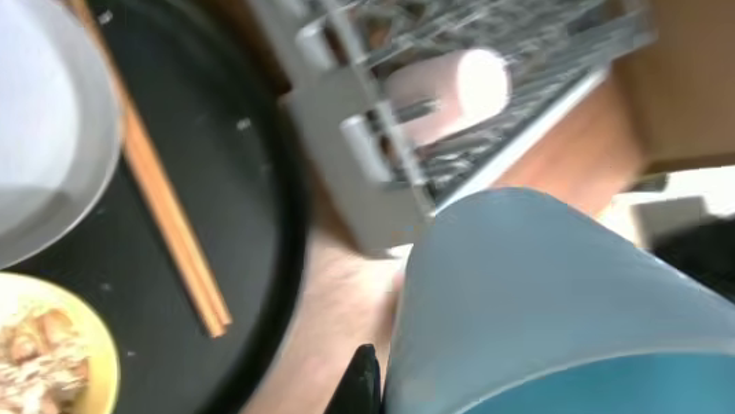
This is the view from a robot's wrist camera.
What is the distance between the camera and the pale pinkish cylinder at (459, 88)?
approximately 0.353m

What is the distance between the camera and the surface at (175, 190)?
approximately 0.323m

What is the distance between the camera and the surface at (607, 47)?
approximately 0.613m

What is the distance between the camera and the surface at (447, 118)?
approximately 0.372m

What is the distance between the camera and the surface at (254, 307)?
approximately 0.350m

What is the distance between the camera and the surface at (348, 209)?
approximately 0.400m

